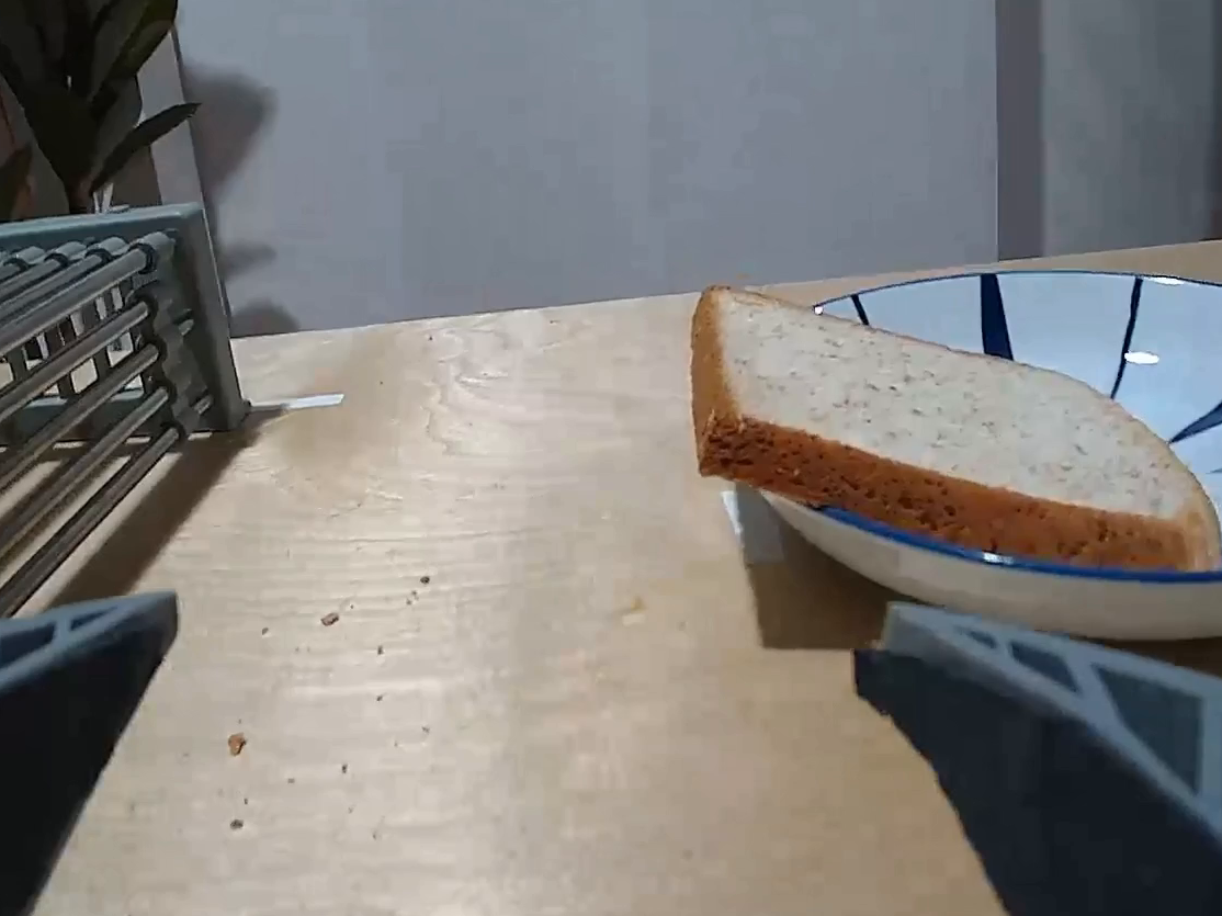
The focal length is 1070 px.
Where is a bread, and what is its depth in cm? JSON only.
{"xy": [966, 409], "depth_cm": 27.6}
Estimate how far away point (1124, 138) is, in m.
1.758
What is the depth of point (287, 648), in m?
0.269
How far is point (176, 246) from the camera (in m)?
0.381
